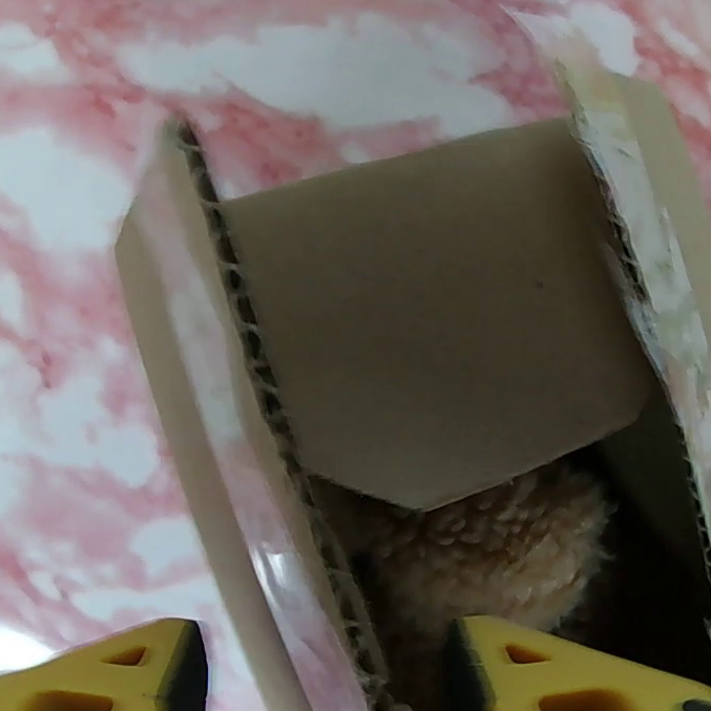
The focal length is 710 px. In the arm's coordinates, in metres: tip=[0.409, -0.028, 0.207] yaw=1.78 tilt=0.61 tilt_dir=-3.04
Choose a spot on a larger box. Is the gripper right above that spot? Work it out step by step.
Larger box: pixel (409, 329)
Going straight down, the gripper lands at: (248, 469)
Gap right in the picture ≈ 0.026 m
Gap up in the picture ≈ 0.045 m
Picture right, in the arm's axes = (cos(yaw), sin(yaw)) = (cos(1.78), sin(1.78)) = (-0.208, 0.978)
Picture up, in the arm's axes = (-sin(yaw), cos(yaw)) = (-0.978, -0.208)
Move = gap right × picture right + gap up × picture up = 0.026 × (-0.208, 0.978) + 0.045 × (-0.978, -0.208) = (-0.049, 0.016) m
Target = tip + move = (0.409, -0.028) + (-0.049, 0.016) = (0.360, -0.012) m
Distance to move = √((-0.049)² + 0.016²) = 0.052 m
Lined up (within 0.02 m)? 0.052 ≥ 0.02, so no
